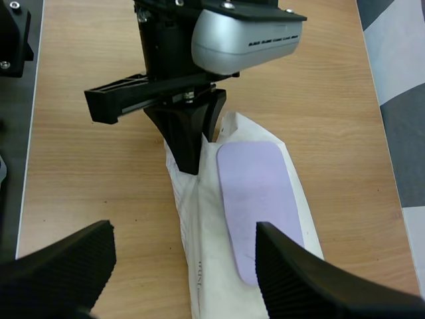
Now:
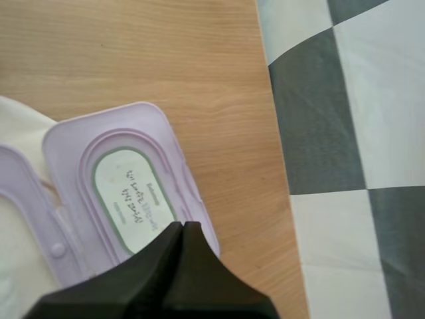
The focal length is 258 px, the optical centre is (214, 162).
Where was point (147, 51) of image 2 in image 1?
[299, 98]
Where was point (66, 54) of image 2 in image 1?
[257, 100]
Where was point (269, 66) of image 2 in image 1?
[380, 106]
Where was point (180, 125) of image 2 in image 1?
[319, 145]
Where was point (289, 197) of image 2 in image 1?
[401, 209]
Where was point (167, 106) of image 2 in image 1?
[310, 133]
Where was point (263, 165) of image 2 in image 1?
[378, 180]
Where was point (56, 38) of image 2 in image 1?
[253, 92]
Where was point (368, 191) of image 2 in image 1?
out of view
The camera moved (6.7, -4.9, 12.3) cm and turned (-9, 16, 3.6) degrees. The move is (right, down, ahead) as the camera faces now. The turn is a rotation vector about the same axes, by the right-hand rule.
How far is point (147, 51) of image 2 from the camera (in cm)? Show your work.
Same point in image 1: (299, 98)
Lens distortion: small
Without the rotation = (299, 98) rotated by (9, -16, -3.6) degrees = (221, 54)
Parallax in x = 221 − 147 = 74 px
Pixels from centre = 221 − 214 = 7 px
Depth = (focal length × move right − pixels from centre × move ahead) ÷ parallax = (258 × 6.7 − 7 × 12.3) ÷ 74 = (1728.6 − 86.1) ÷ 74 = 1642.5 ÷ 74 = 22.2 cm
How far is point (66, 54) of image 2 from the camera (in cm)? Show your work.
Same point in image 1: (257, 100)
Lens distortion: small
Without the rotation = (257, 100) rotated by (9, -16, -3.6) degrees = (179, 55)
Parallax in x = 179 − 66 = 113 px
Pixels from centre = 179 − 214 = -35 px
Depth = (focal length × move right − pixels from centre × move ahead) ÷ parallax = (258 × 6.7 − (-35) × 12.3) ÷ 113 = (1728.6 − (-430.5)) ÷ 113 = 2159.1 ÷ 113 = 19.1 cm
